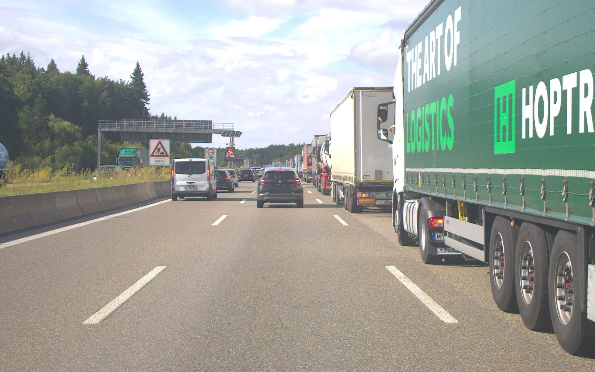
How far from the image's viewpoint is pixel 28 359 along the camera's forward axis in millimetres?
8497

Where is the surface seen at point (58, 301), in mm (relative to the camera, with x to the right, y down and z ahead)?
(-2744, 1369, 12292)

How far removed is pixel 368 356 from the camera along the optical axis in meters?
8.75

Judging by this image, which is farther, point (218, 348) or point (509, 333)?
point (509, 333)

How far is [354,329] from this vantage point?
10.2 meters

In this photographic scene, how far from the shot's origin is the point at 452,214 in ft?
52.9

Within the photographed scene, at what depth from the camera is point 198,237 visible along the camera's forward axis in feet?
76.4

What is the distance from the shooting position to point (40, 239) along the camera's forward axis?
22.7 meters

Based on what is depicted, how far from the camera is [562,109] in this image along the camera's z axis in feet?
27.8

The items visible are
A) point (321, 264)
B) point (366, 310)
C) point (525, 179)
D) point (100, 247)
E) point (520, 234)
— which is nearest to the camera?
point (525, 179)

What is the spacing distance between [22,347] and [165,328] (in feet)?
5.10

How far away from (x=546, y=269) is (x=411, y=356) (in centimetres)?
143

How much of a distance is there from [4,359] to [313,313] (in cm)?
374

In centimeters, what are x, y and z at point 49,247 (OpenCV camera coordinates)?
(-469, 123, 2026)

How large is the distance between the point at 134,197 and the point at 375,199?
1517 centimetres

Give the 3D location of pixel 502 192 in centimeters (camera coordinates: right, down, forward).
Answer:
(213, 10, 1092)

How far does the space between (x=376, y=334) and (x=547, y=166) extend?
2275 millimetres

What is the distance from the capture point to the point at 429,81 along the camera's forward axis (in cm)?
1696

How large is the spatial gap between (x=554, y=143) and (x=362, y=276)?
6577 mm

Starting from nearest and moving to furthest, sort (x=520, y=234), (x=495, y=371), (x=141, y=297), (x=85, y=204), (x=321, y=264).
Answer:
(x=495, y=371) < (x=520, y=234) < (x=141, y=297) < (x=321, y=264) < (x=85, y=204)

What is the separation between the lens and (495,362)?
8491 mm

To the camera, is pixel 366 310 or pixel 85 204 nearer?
pixel 366 310

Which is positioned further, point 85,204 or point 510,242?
point 85,204
